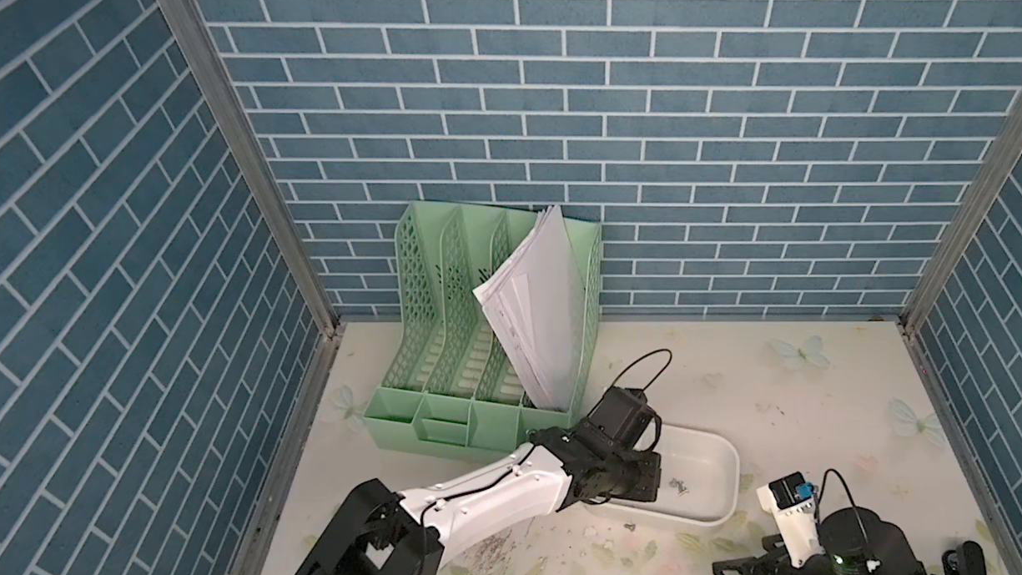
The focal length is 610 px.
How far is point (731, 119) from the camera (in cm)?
95.1
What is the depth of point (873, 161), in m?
1.007
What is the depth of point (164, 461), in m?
0.788
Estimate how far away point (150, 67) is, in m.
0.776
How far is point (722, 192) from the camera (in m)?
1.047
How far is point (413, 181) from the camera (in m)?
1.031
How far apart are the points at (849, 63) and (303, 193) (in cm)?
89.1
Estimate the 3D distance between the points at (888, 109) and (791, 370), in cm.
46.4
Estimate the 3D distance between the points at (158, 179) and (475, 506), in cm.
64.7
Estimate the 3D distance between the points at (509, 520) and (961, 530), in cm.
75.9
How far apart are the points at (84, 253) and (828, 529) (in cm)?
82.8
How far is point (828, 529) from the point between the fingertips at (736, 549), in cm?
18.8
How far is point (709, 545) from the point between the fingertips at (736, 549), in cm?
19.8
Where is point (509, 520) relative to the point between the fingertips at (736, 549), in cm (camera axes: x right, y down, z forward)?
-25.0, -7.5, -16.7
